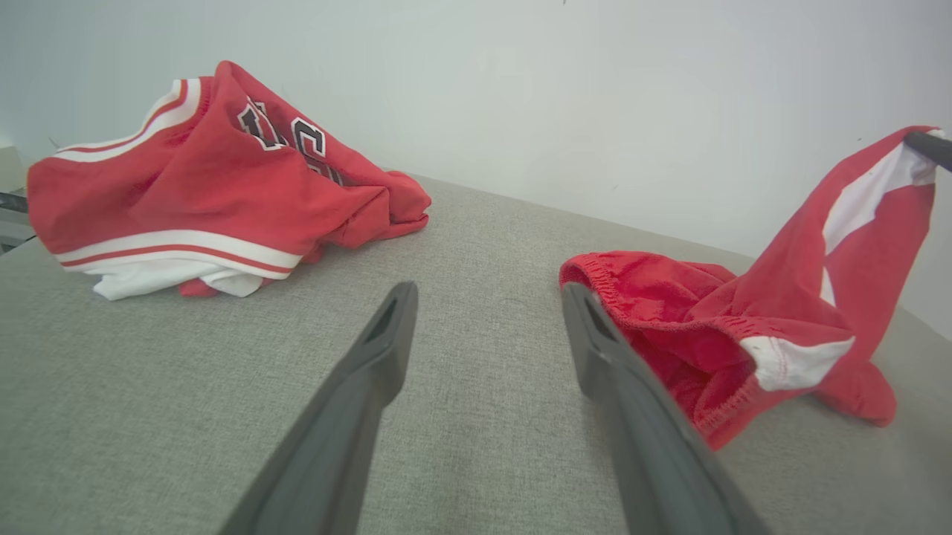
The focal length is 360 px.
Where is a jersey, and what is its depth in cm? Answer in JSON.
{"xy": [209, 178], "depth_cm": 20.2}
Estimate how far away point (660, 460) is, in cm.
6.0
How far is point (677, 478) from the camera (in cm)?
5.7
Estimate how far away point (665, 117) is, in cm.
58.9
